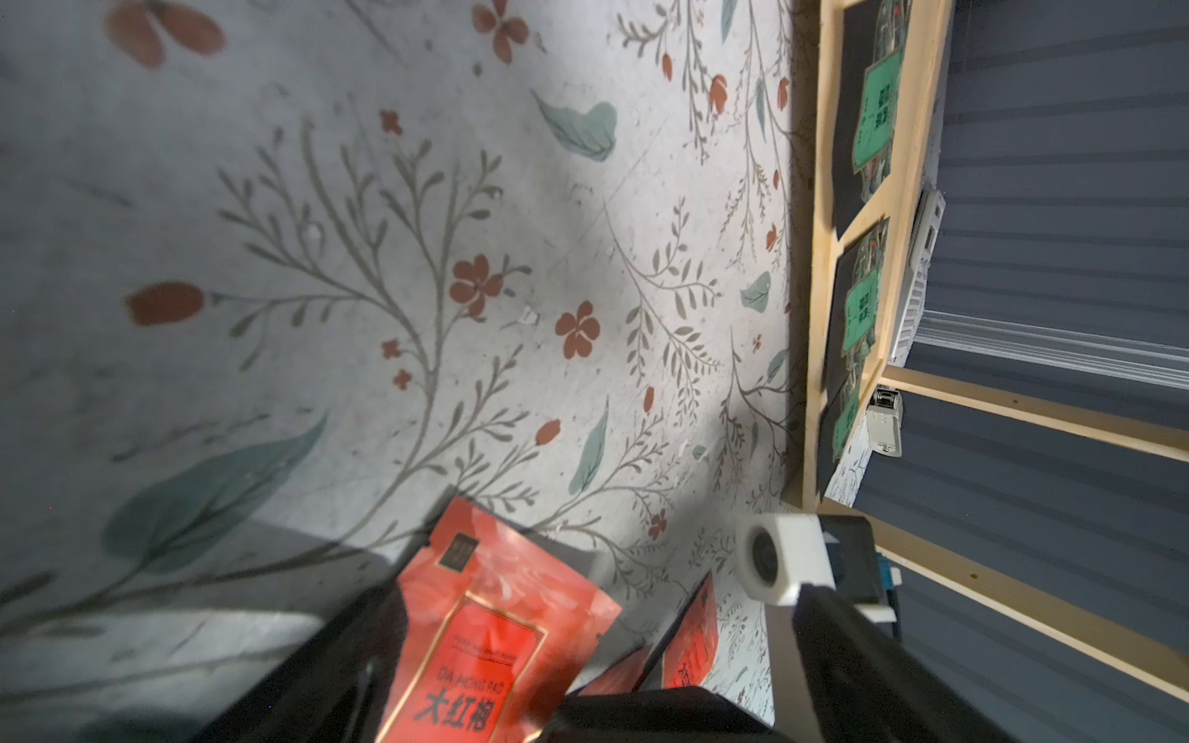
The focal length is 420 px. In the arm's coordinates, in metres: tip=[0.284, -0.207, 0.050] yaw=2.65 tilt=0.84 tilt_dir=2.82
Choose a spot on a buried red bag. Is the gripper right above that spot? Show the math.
Buried red bag: pixel (509, 620)
Going straight down, the gripper lands at: (505, 534)
Error right in the image ≈ -0.001 m
Error up in the image ≈ -0.027 m
Image right, in the arm's axes = (cos(yaw), sin(yaw)) = (cos(2.65), sin(2.65)) = (-0.882, 0.472)
Image up, in the arm's axes = (-sin(yaw), cos(yaw)) = (-0.472, -0.882)
Move = error right × image right + error up × image up = -0.001 × (-0.882, 0.472) + (-0.027) × (-0.472, -0.882) = (0.014, 0.023) m
New position = tip + move = (0.284, -0.207) + (0.014, 0.023) = (0.298, -0.184) m
Length of the move = √(0.014² + 0.023²) = 0.027 m
Lined up (within 0.02 m)? 0.027 ≥ 0.02, so no
